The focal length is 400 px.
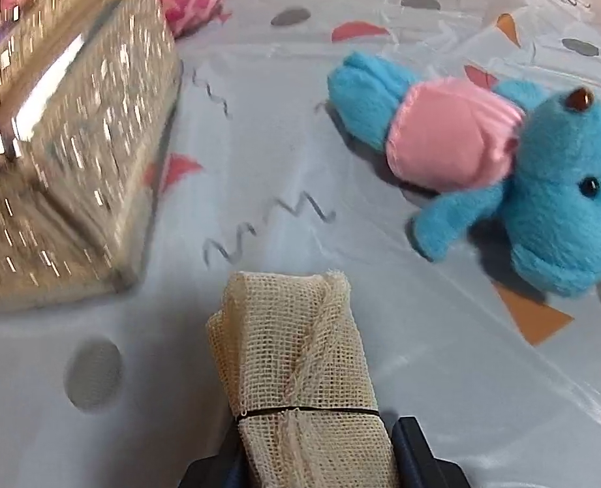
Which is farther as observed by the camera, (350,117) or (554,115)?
(350,117)

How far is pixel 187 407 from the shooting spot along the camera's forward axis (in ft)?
0.437

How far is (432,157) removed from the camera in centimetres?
15.1

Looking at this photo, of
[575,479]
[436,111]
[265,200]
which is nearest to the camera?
[575,479]

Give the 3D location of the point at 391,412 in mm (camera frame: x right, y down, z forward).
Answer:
(31, 56, 124)

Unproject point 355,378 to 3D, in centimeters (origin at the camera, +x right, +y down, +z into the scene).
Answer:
(1.5, 3.7, 10.6)

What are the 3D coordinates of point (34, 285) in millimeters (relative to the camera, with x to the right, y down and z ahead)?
(-110, 12, 139)

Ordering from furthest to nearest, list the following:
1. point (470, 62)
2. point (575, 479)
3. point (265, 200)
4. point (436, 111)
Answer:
1. point (470, 62)
2. point (265, 200)
3. point (436, 111)
4. point (575, 479)

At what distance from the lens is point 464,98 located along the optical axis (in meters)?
0.146

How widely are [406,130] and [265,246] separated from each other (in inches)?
2.96

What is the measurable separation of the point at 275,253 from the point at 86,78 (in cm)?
10.2

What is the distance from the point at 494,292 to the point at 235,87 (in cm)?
18.6

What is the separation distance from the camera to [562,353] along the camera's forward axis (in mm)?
125

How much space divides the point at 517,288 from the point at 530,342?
23mm

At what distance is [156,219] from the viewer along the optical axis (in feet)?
0.598

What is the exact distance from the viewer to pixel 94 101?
126mm

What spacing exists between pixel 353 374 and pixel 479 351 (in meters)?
0.056

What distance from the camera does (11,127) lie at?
0.089 meters

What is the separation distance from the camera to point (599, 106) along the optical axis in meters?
0.096

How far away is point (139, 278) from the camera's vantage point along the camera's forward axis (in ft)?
0.538

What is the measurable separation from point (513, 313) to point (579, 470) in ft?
0.217

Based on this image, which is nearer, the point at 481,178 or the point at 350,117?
the point at 481,178
